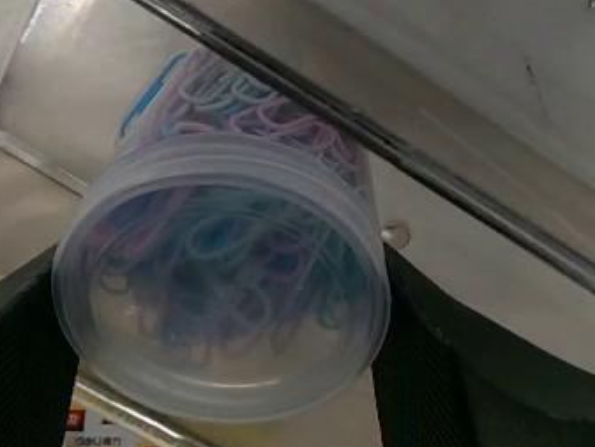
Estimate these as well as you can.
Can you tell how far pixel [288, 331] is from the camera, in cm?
Looks like 12.4 centimeters.
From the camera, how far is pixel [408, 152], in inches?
It's 6.9 inches away.
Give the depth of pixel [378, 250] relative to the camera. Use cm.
Depth: 12.0 centimeters.
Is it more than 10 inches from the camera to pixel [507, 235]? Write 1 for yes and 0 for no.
0
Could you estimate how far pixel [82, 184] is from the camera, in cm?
Close to 18.9 centimeters.
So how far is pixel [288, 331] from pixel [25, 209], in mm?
They're about 107 millimeters apart.
